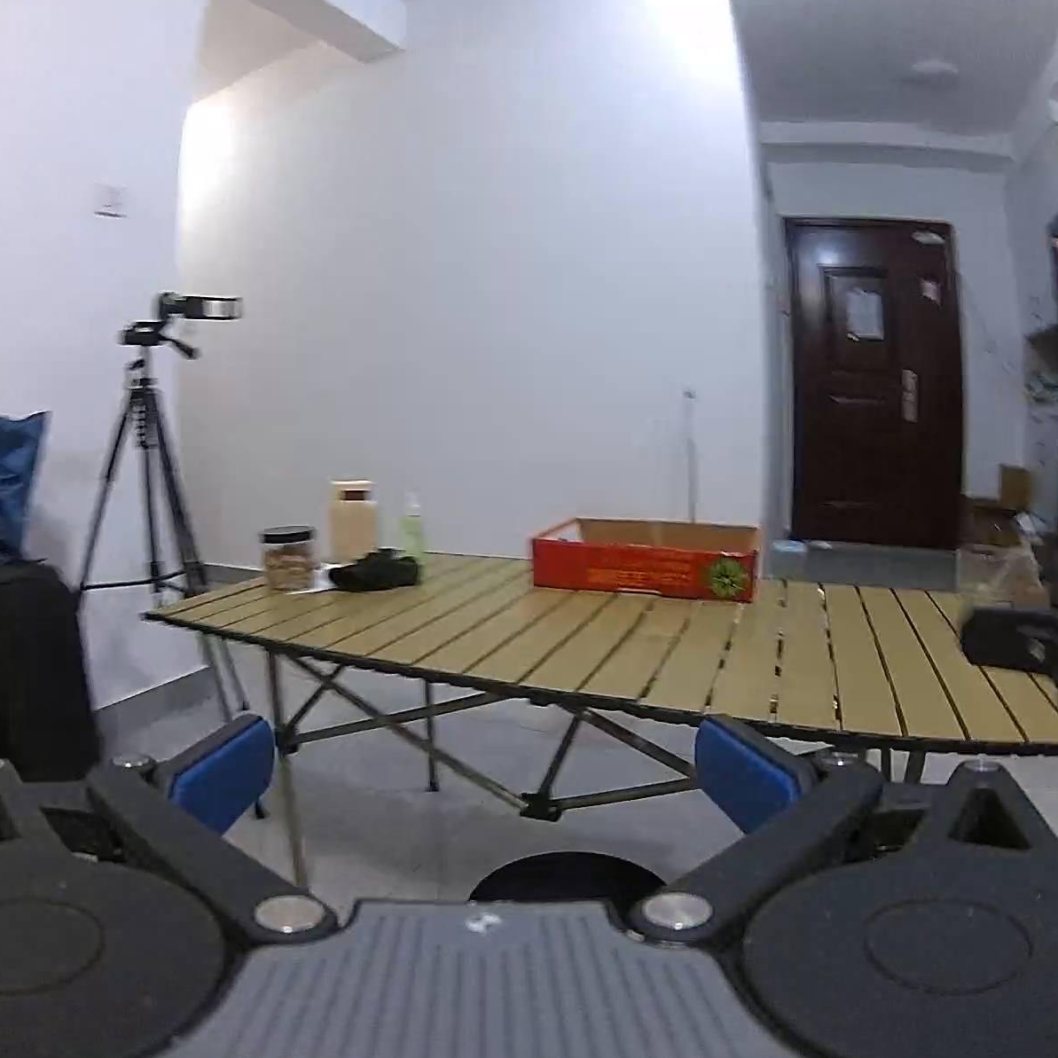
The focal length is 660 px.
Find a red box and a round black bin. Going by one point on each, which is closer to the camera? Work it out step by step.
Red box: pixel (670, 558), depth ≈ 89.0 cm
Round black bin: pixel (622, 881), depth ≈ 65.8 cm
Depths: 65.8 < 89.0
Closer to the camera: round black bin
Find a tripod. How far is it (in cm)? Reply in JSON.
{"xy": [138, 418], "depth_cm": 127.4}
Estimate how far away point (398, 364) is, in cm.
253.4
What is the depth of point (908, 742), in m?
0.452
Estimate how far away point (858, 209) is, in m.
3.397
